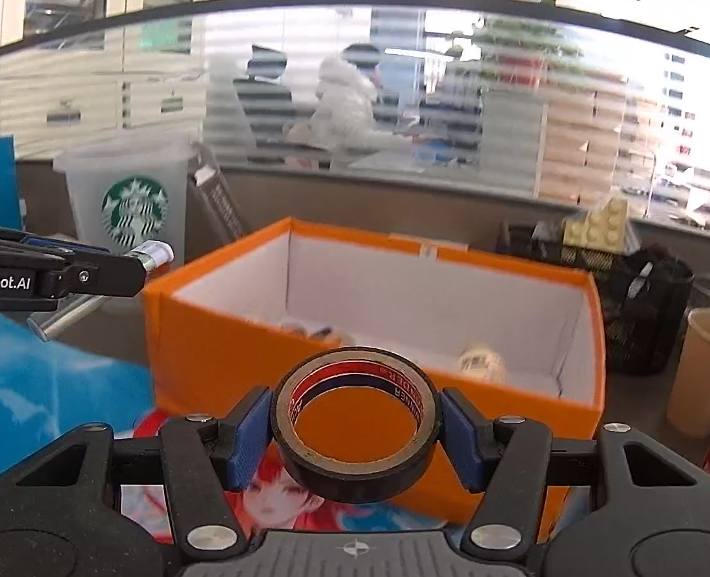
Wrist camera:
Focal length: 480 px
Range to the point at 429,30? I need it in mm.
I'd say 468 millimeters.
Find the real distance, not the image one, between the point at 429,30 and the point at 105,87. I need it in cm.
My estimate is 47.1 centimeters.
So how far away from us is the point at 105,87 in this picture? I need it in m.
It's about 0.602 meters away.
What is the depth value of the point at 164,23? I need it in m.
The depth is 0.541 meters.
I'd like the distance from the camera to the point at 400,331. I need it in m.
That's 0.457 meters.
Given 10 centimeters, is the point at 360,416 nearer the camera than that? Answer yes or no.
No.
